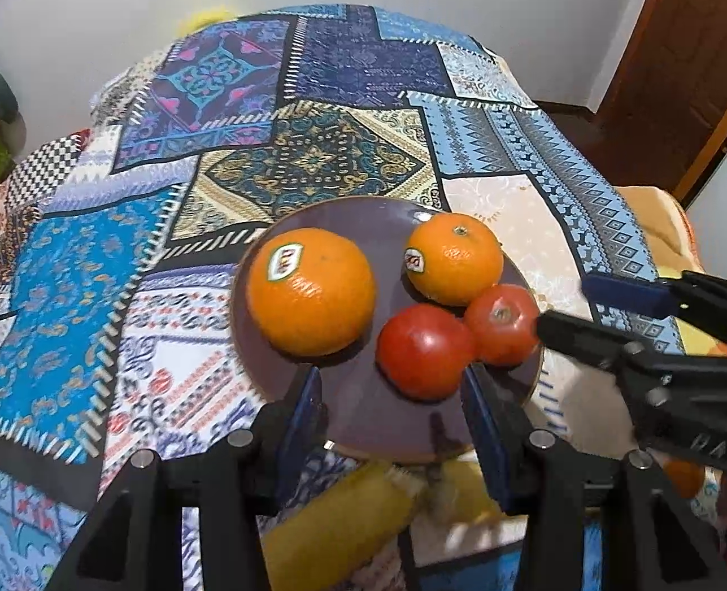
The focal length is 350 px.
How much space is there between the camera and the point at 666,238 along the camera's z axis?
0.775ft

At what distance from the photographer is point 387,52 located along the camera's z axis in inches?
15.53

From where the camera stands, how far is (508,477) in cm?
6.7

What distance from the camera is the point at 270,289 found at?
0.15 meters

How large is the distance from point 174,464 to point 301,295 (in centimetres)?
9.8

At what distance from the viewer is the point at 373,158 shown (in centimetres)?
30.0

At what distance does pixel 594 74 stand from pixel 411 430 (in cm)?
237.4

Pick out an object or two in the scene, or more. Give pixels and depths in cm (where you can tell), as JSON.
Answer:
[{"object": "yellow fruit", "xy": [336, 530], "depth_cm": 12.0}, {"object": "dark brown plate", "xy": [369, 427], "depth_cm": 16.5}, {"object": "wooden door", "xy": [719, 33]}]

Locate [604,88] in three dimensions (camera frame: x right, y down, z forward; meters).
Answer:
(1.470, -1.287, 1.476)

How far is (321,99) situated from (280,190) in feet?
0.45

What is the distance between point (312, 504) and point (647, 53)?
231.1 centimetres

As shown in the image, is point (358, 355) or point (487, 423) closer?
point (487, 423)

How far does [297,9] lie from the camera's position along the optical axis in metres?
0.43

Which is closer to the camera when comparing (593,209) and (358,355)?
(358,355)

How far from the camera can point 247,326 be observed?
0.598ft

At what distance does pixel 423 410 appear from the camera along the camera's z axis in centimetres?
17.8

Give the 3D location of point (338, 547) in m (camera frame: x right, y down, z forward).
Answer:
(-0.013, 0.103, 0.115)

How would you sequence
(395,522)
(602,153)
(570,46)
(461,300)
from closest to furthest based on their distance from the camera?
(395,522)
(461,300)
(570,46)
(602,153)
